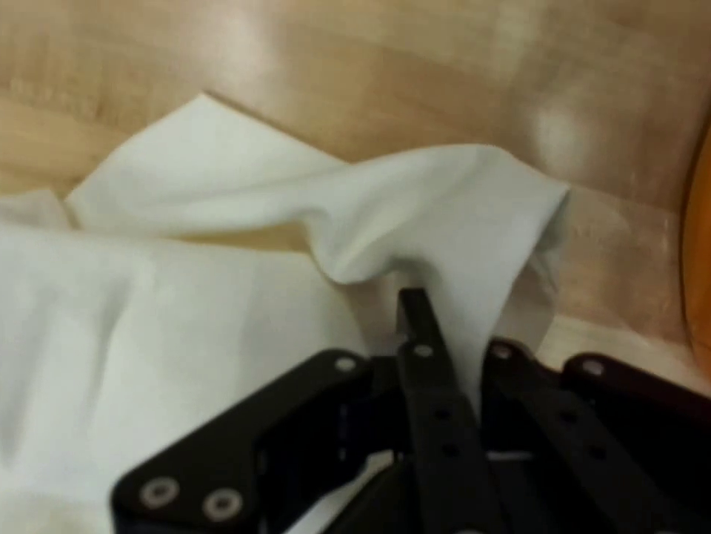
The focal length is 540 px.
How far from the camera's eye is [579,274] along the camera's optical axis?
0.226 m

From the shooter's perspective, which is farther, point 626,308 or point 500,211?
point 626,308

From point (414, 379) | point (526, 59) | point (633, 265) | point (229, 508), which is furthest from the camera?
point (633, 265)

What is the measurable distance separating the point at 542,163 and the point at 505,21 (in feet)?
0.171

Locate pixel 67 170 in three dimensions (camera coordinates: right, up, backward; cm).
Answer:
(-10.5, 3.5, -19.5)

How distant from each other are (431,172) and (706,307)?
0.411 feet

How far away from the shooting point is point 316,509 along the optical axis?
112 mm

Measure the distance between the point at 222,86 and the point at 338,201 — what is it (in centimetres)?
5.7

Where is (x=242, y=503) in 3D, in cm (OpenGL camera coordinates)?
(-1.8, -3.7, -8.4)

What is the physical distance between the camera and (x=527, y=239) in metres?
0.153

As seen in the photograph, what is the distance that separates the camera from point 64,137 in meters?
0.189

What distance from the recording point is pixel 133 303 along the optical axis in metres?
0.189

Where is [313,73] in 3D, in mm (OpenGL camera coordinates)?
(-14, 66, -184)

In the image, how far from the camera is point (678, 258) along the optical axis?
22.4 centimetres

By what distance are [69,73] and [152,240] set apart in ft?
0.204

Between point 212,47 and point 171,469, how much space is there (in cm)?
14.1

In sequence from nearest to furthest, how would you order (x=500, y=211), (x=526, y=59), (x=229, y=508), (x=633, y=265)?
1. (x=229, y=508)
2. (x=500, y=211)
3. (x=526, y=59)
4. (x=633, y=265)

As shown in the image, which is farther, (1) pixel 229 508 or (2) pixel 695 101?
(2) pixel 695 101

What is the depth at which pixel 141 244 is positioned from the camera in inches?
7.36

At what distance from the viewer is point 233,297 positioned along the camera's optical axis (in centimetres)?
18.6

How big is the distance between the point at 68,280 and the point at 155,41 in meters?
0.087

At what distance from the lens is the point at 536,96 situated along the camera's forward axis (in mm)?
194
